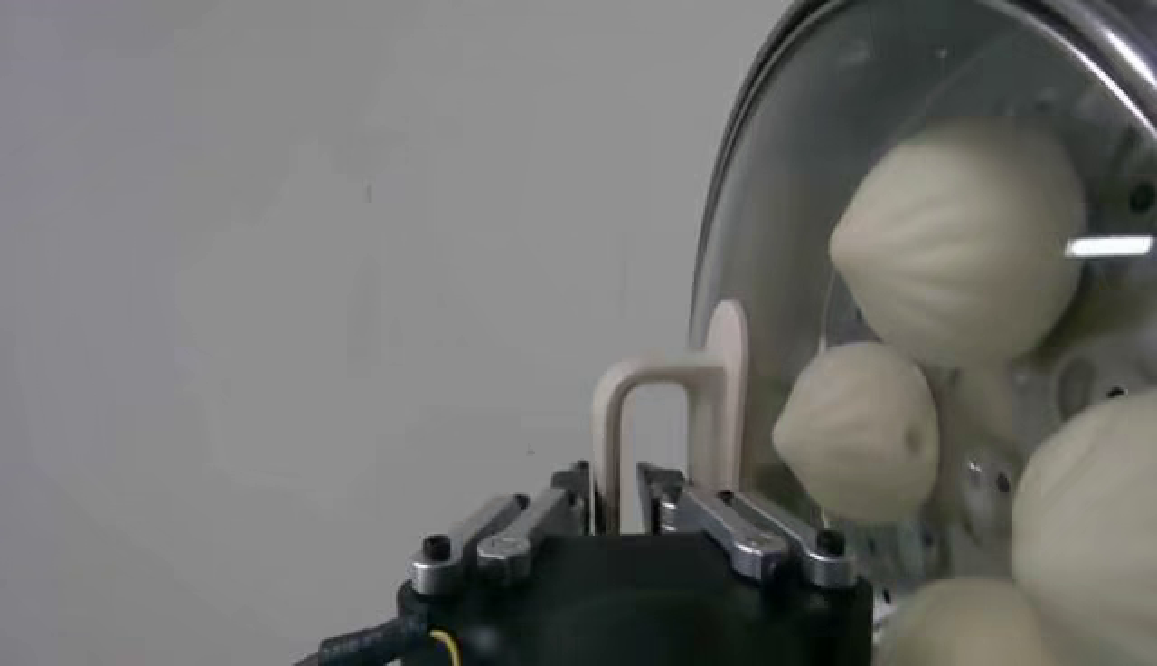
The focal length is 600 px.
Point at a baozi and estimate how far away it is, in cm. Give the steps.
Pixel: (854, 435)
Opposite edges: (790, 395), (935, 467)
Span in the image = √((935 - 790)² + (467 - 395)²) = 162 px
Actual span ≈ 6.0 cm
Depth = focal length × actual span / span in the image = 600 × 6.0 / 162 = 22.2 cm
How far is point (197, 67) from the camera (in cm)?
47.7
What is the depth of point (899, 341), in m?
0.193
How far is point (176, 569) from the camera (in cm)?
52.6
